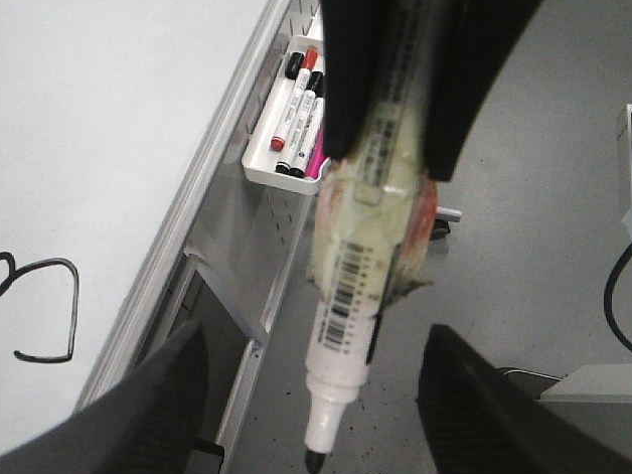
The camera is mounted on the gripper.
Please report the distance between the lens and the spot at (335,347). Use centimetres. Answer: 10.4cm
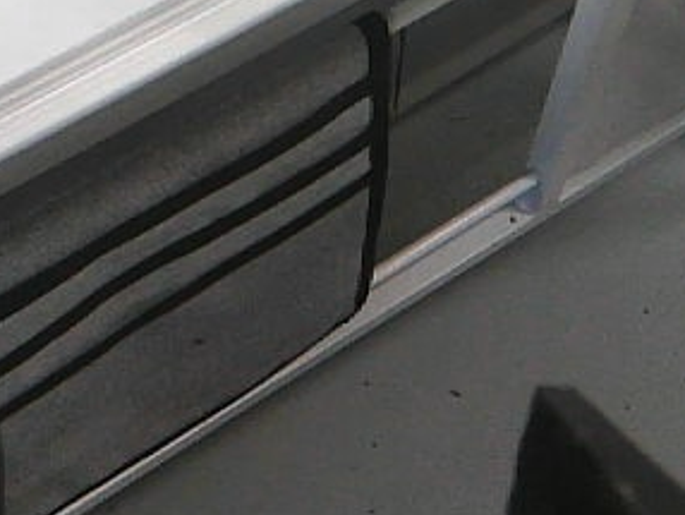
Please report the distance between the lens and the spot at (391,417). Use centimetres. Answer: 115.1cm
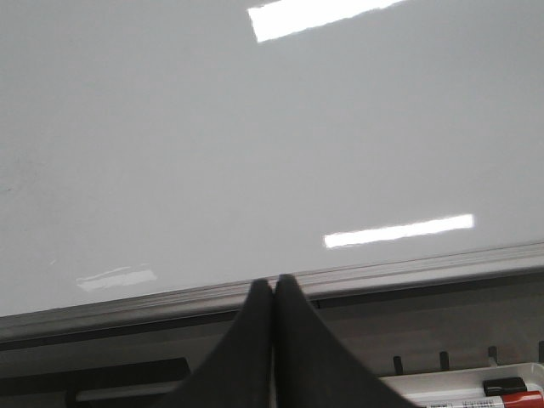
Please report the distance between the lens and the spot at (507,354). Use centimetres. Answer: 36.9cm
